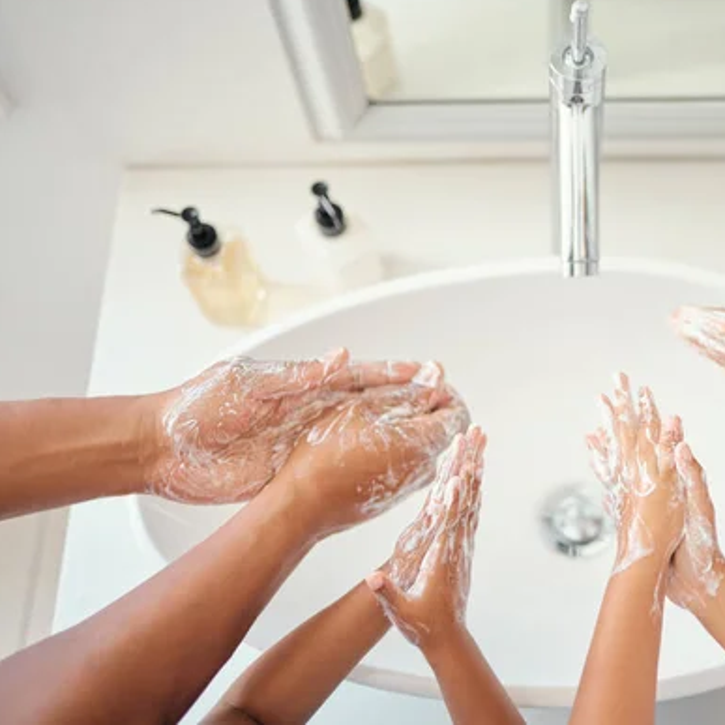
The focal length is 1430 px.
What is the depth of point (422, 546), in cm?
104.4
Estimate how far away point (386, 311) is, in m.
1.16
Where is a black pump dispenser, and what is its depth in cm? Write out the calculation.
Pixel: (197, 233)
Endpoints: (156, 208), (220, 251)
Size in the image = sqrt((220 - 156)**2 + (251 - 208)**2) = 77 px
Physical size ~ 6.2 cm
Depth = focal length * physical size / size in the image = 1430 * 6.2 / 77 = 115.1 cm
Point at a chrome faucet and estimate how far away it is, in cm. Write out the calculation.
Pixel: (577, 145)
Endpoints: (576, 276), (577, 0)
Size in the image = sqrt((577 - 576)**2 + (276 - 0)**2) = 276 px
Physical size ~ 18.5 cm
Depth = focal length * physical size / size in the image = 1430 * 18.5 / 276 = 95.9 cm
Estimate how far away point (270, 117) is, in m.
1.25
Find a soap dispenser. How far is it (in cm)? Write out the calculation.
Pixel: (220, 274)
Endpoints: (173, 210), (253, 325)
Size in the image = sqrt((253 - 173)**2 + (325 - 210)**2) = 140 px
Physical size ~ 11.7 cm
Depth = focal length * physical size / size in the image = 1430 * 11.7 / 140 = 119.5 cm
